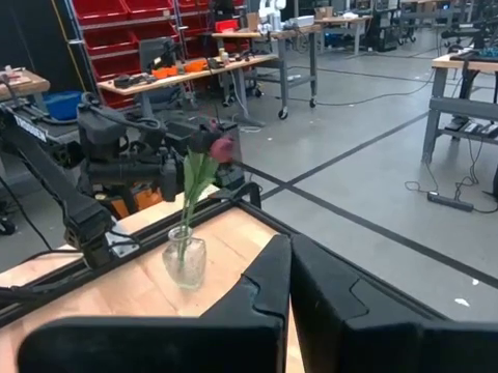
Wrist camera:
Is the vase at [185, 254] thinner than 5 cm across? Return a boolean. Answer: False
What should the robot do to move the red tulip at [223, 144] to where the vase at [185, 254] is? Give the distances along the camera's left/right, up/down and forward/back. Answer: Left 8.7 cm, down 19.6 cm, forward 11.8 cm
